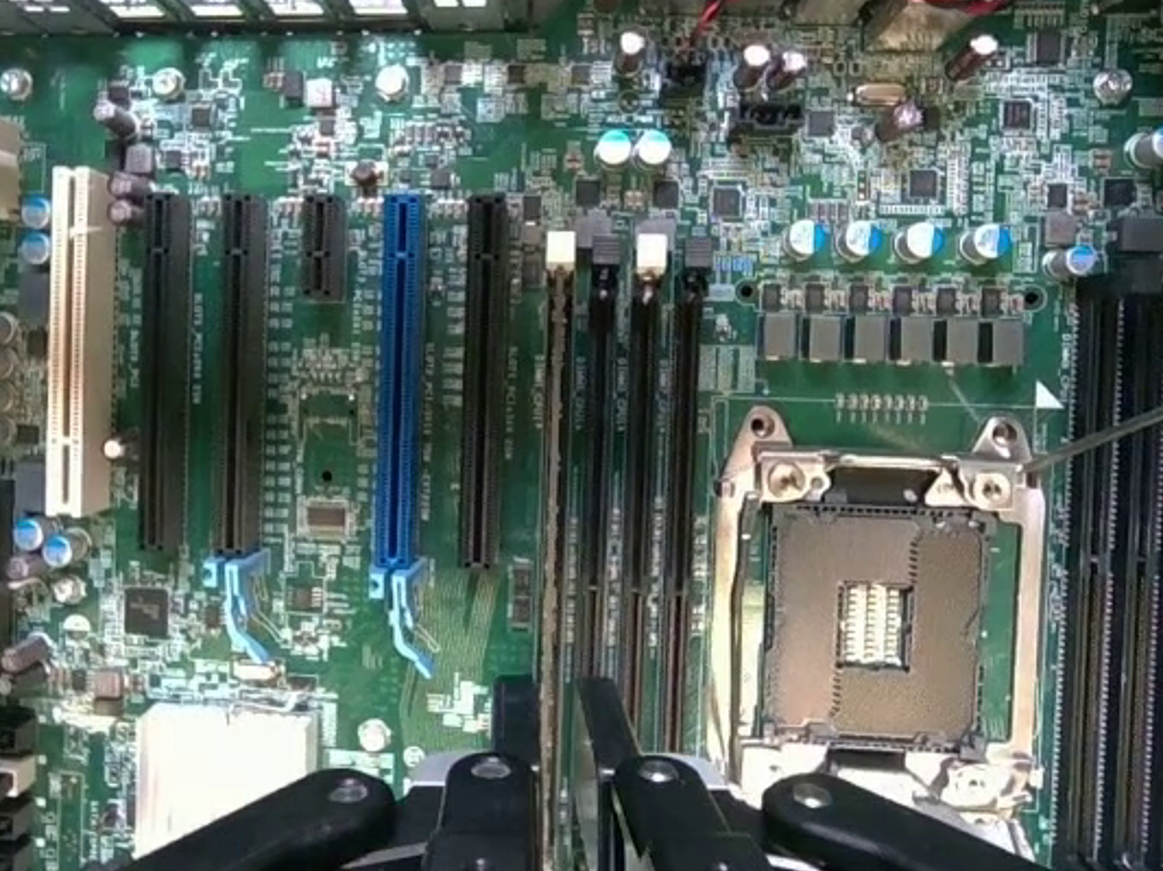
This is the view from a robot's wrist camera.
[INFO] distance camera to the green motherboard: 220 millimetres
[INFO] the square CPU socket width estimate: 49 millimetres
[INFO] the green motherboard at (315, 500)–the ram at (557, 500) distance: 62 millimetres
